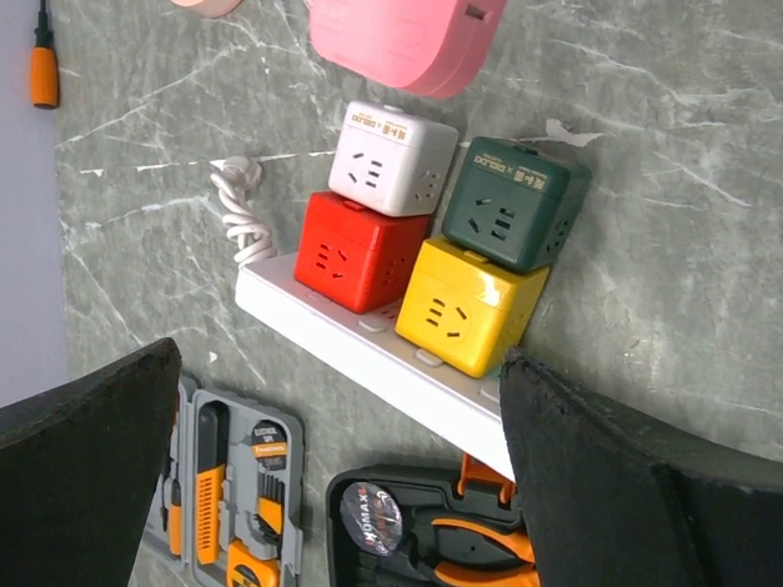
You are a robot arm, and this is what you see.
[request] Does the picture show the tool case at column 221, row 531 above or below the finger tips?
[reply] below
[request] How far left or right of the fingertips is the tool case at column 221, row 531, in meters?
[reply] 0.125m to the left
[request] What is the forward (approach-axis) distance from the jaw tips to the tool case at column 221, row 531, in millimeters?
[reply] about 60mm
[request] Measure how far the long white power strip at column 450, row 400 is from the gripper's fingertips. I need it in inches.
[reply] about 5.9in
